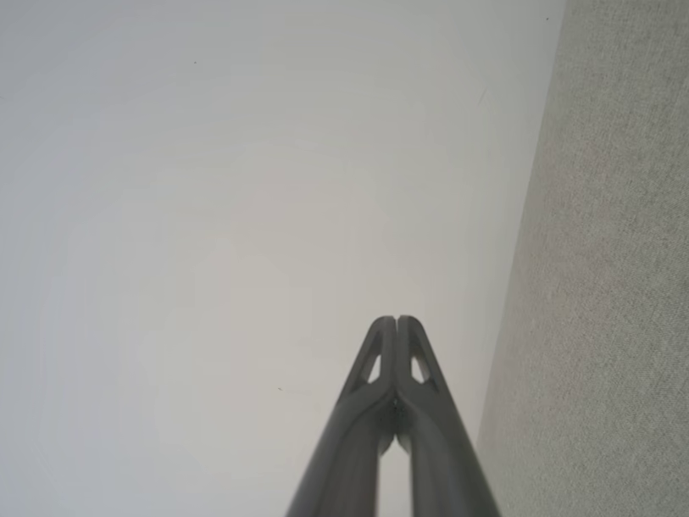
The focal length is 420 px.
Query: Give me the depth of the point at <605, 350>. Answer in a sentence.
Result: From the viewpoint of this photo, the point at <605, 350> is 8.7 inches away.
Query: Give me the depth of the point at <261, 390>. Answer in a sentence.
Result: From the viewpoint of this photo, the point at <261, 390> is 28.5 inches away.
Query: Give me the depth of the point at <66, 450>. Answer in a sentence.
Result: From the viewpoint of this photo, the point at <66, 450> is 31.1 inches away.
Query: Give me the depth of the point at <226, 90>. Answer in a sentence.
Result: From the viewpoint of this photo, the point at <226, 90> is 20.2 inches away.
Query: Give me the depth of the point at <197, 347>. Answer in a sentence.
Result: From the viewpoint of this photo, the point at <197, 347> is 26.9 inches away.
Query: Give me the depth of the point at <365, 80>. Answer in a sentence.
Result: From the viewpoint of this photo, the point at <365, 80> is 20.0 inches away.
